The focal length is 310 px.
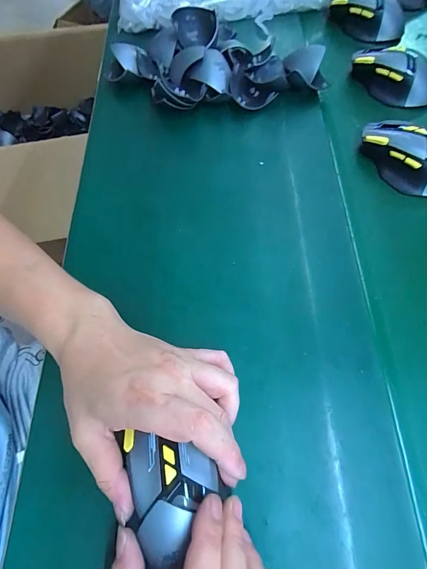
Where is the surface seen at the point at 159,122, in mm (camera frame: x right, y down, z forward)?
(-69, -208, 405)

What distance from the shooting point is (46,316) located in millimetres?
237

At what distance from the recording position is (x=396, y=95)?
0.40m

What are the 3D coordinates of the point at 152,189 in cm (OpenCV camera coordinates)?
(-7.1, -11.1, 36.7)

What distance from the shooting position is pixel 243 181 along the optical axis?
35.5 centimetres

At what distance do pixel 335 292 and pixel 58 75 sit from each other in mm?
884

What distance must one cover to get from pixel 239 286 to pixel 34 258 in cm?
18.4

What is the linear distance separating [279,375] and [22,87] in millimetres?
999

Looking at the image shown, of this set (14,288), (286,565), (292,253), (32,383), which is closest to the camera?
(286,565)

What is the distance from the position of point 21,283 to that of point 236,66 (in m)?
0.35

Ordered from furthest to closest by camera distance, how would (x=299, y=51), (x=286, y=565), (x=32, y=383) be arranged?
(x=299, y=51)
(x=32, y=383)
(x=286, y=565)

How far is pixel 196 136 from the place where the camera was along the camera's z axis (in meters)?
0.39

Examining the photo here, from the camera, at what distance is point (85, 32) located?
70.3cm

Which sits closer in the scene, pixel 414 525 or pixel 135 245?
pixel 414 525

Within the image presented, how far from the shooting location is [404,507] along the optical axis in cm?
21.5

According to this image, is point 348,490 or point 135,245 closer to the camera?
point 348,490

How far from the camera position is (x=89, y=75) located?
2.551 feet

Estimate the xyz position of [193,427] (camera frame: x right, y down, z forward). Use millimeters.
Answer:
(-12, 86, 181)

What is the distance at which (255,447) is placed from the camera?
0.781 ft

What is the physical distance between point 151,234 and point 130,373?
171 millimetres

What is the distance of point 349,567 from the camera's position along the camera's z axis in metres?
0.20

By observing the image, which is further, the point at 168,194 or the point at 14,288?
the point at 168,194

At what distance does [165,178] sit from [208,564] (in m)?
0.35
